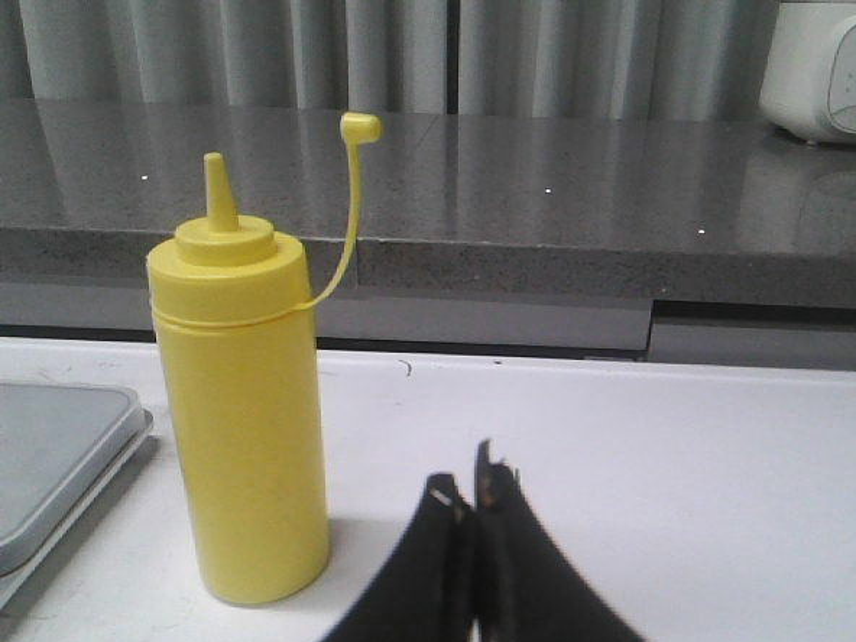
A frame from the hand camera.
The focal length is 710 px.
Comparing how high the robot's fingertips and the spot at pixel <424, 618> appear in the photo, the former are higher.
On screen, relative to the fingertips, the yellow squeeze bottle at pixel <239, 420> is higher.
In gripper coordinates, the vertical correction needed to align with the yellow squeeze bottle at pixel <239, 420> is 65 mm down.
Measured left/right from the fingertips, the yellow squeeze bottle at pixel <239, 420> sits 93 mm left.
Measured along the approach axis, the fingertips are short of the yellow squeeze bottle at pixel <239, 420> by 159 mm.
